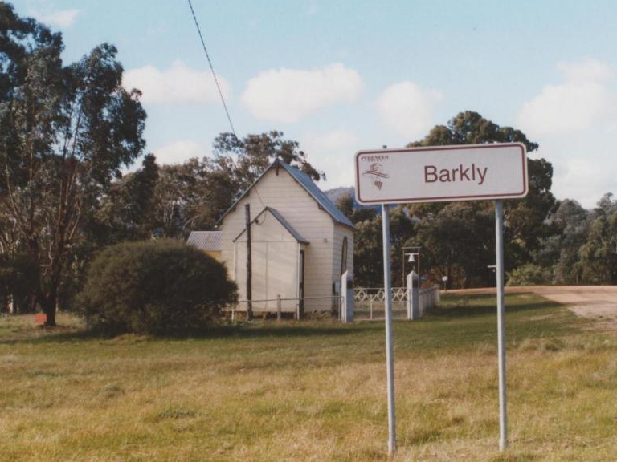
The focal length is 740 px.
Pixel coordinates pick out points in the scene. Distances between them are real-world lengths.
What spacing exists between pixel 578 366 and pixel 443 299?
28406 millimetres

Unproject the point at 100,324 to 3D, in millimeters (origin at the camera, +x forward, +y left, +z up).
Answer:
(23573, 6585, -2963)

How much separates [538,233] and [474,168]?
179 ft

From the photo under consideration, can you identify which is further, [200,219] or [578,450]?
[200,219]

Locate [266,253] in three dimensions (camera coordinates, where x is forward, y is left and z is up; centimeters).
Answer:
(3110, 177, -96)

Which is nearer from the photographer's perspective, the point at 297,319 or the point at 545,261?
the point at 297,319

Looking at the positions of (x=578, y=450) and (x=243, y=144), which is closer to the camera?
(x=578, y=450)

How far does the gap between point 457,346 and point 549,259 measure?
5568 cm

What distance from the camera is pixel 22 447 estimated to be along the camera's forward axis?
6.89 meters

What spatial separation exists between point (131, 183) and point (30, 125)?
16.1ft

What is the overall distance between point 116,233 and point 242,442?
29.6 metres

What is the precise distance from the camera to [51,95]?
26.8 metres

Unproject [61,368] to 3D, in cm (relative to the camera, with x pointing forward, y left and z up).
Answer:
(1445, 478, -267)

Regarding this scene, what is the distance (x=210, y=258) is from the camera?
935 inches

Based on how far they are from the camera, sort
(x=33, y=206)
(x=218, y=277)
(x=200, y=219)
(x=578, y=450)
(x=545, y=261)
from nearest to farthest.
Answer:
1. (x=578, y=450)
2. (x=218, y=277)
3. (x=33, y=206)
4. (x=200, y=219)
5. (x=545, y=261)

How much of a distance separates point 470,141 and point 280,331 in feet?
129

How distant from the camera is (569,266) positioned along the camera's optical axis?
66105 mm

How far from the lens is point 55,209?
29796 mm

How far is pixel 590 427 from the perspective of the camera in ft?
22.4

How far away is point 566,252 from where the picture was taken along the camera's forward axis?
2662 inches

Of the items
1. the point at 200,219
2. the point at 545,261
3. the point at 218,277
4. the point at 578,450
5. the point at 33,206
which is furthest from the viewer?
the point at 545,261

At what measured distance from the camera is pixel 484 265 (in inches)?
2209

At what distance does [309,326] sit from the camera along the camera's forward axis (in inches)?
956
